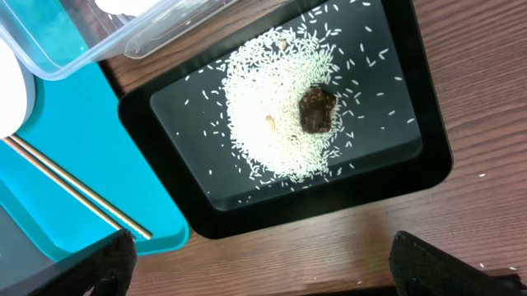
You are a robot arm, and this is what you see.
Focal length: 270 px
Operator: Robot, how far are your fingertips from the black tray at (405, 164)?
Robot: 22.2 cm
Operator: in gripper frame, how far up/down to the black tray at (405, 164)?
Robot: 5.4 cm down
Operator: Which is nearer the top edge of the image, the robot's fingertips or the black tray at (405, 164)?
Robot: the black tray at (405, 164)
